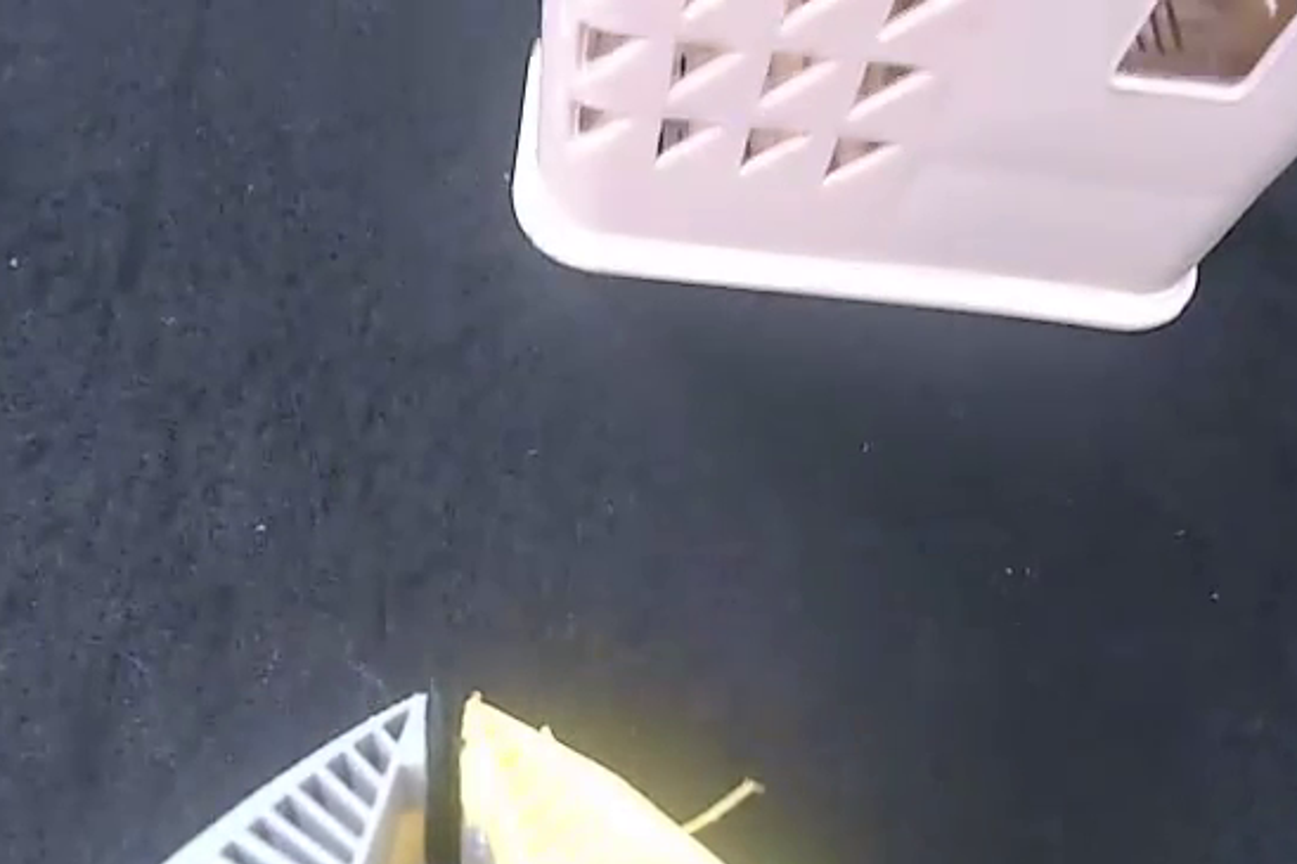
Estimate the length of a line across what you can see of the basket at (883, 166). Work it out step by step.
True size ≈ 14.7 cm
Edge pixels: (514, 165), (1286, 165)
Size in pixels = 1286 − 514 = 772 px
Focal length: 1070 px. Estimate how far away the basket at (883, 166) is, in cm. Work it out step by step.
Distance from the camera = focal length × true size ÷ size in pixels = 1070 × 14.7 ÷ 772 = 20.4 cm
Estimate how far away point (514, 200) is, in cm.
23.3
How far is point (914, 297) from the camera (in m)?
0.224
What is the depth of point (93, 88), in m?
0.244
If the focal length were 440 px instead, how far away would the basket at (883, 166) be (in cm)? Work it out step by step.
Distance from the camera = focal length × true size ÷ size in pixels = 440 × 14.7 ÷ 772 = 8.4 cm
